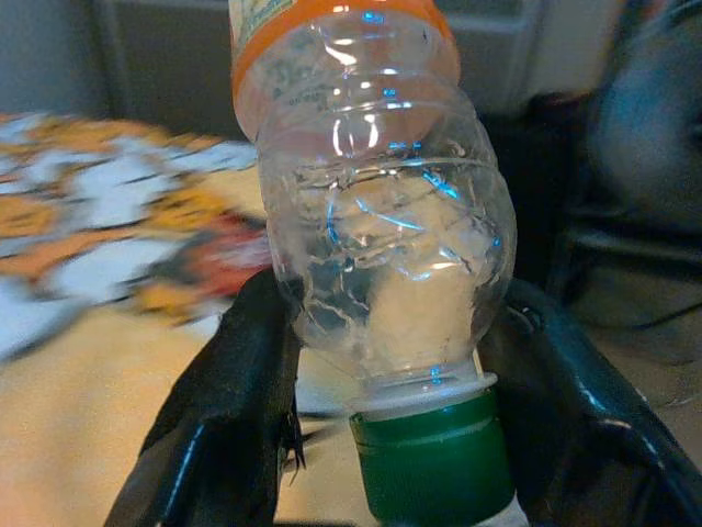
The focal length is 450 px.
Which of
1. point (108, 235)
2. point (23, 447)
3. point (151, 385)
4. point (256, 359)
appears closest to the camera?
point (256, 359)

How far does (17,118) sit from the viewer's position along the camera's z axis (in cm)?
86.1

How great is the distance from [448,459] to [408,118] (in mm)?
59

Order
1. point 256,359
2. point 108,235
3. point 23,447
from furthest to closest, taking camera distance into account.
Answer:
point 108,235 → point 23,447 → point 256,359

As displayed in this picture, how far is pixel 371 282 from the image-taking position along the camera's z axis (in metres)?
0.075

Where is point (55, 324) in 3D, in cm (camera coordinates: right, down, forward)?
(-19.4, 4.0, 28.9)

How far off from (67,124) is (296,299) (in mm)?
974

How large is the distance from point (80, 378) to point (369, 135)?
25.1 cm

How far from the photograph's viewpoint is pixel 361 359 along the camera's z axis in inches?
3.00

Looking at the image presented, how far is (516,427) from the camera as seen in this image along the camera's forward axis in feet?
0.237

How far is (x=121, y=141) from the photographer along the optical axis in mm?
767

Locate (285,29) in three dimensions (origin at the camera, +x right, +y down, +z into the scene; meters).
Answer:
(-0.014, -0.049, 0.093)

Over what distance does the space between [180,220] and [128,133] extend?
1.406ft

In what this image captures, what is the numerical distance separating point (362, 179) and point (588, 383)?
1.86 inches

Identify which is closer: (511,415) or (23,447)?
(511,415)

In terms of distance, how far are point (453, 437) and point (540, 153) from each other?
3.339 feet

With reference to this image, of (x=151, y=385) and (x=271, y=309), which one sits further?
(x=151, y=385)

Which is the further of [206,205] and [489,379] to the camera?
[206,205]

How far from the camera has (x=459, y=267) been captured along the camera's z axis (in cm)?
7.4

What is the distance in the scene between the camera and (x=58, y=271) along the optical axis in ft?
1.342

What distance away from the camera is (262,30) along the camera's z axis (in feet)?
0.317

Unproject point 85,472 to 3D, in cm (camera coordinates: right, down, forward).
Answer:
(-12.5, 9.8, 20.7)

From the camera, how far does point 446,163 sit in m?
0.081
